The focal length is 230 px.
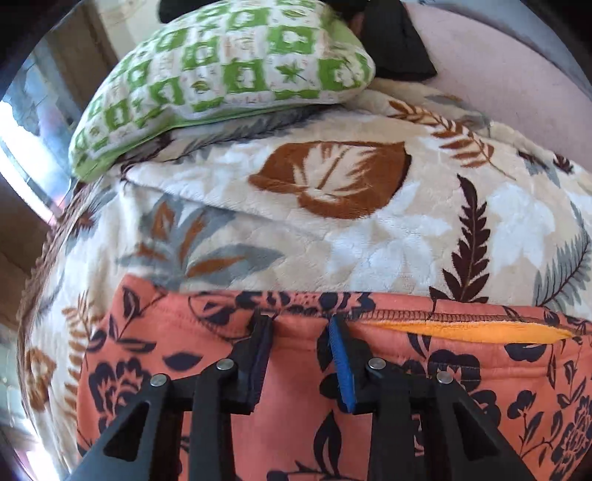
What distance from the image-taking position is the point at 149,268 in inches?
6.56

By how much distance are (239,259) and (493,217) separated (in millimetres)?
213

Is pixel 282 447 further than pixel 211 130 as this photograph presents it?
No

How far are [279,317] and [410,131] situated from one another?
9.39 inches

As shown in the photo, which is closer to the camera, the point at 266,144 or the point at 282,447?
the point at 282,447

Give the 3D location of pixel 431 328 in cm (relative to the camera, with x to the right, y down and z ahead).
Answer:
(6.4, 3.3, 9.4)

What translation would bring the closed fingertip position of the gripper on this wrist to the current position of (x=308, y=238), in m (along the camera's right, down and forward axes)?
(0.005, -0.051, 0.027)

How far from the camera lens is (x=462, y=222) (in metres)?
0.14

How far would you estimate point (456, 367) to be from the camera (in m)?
0.08

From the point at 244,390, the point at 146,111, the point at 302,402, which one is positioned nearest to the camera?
the point at 244,390

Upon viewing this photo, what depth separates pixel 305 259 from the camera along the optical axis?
0.496 feet

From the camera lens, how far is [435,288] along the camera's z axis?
12.8 cm

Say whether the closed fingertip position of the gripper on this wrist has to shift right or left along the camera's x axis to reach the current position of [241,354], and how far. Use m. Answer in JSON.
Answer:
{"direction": "left", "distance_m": 0.024}

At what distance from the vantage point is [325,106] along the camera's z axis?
0.24 m

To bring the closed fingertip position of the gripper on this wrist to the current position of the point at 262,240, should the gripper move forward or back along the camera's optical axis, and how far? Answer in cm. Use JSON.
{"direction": "forward", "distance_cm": 3.3}

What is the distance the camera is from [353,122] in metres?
0.22

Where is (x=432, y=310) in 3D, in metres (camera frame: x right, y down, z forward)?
(0.067, 0.025, 0.100)

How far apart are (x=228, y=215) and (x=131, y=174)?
0.19m

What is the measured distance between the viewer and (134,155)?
252mm

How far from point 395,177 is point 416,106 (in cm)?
16.2

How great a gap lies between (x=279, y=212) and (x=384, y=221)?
7.6cm

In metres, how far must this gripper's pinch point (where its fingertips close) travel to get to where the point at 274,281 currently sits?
0.03

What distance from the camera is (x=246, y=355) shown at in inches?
3.17

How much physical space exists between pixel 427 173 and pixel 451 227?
0.162ft

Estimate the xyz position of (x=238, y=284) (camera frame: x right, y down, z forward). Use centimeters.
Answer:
(-4.2, 1.6, 14.9)

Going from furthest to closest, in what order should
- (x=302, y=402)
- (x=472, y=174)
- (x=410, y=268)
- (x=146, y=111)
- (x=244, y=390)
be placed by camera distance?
(x=146, y=111)
(x=472, y=174)
(x=410, y=268)
(x=302, y=402)
(x=244, y=390)
